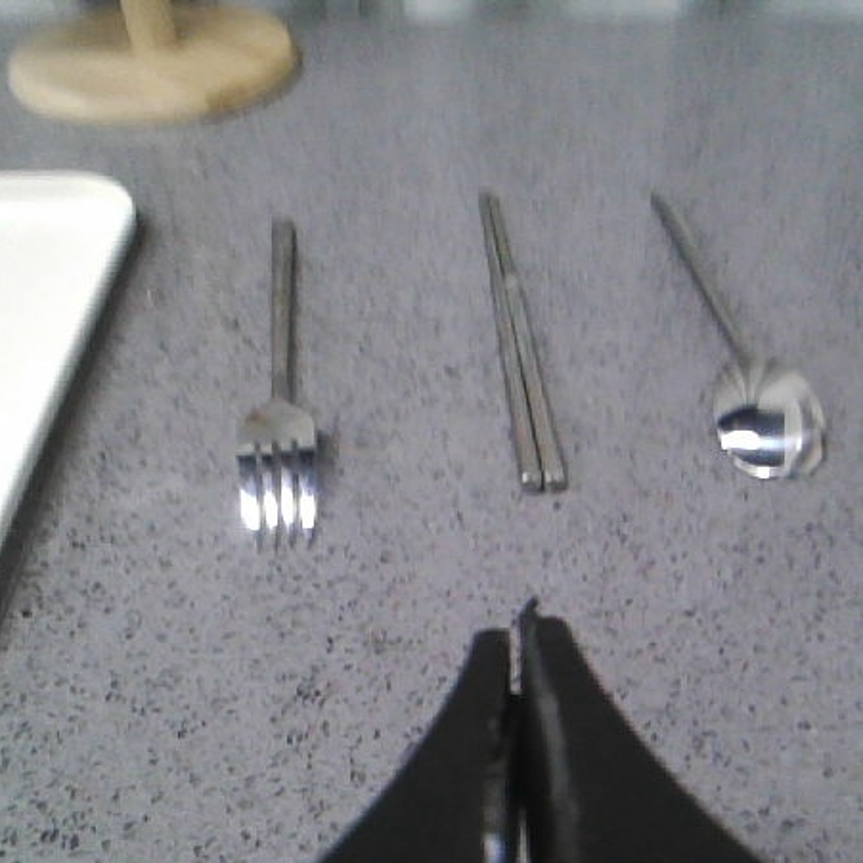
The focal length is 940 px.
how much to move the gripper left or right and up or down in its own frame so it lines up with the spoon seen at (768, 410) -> Right 8.5 cm and down 3.3 cm
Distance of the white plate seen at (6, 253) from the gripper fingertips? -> 34.9 cm
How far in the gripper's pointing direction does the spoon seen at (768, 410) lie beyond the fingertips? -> 20.5 cm
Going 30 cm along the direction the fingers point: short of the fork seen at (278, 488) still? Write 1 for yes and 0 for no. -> 0
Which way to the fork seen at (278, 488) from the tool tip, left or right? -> Left
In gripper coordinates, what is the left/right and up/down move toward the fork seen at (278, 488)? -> Left 7.4 cm and down 4.6 cm
